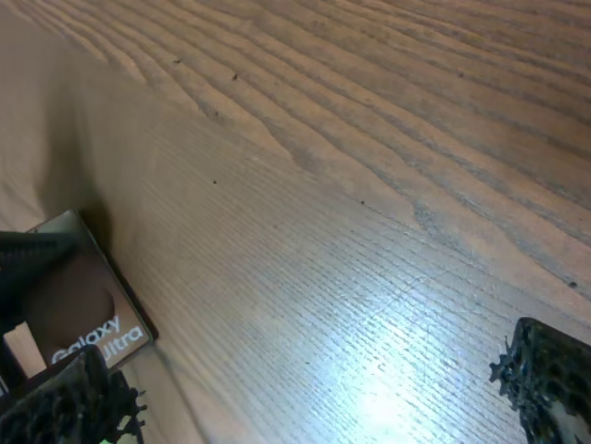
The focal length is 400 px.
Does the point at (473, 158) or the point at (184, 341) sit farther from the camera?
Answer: The point at (184, 341).
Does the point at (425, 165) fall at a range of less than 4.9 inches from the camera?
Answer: No.
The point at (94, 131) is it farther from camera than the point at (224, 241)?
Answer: Yes.
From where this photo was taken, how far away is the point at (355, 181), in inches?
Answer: 8.6 inches.
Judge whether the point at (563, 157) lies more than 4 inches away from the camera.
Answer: Yes.
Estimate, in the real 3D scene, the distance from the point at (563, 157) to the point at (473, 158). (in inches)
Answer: 1.4 inches.
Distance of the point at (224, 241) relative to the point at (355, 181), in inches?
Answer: 4.2 inches.
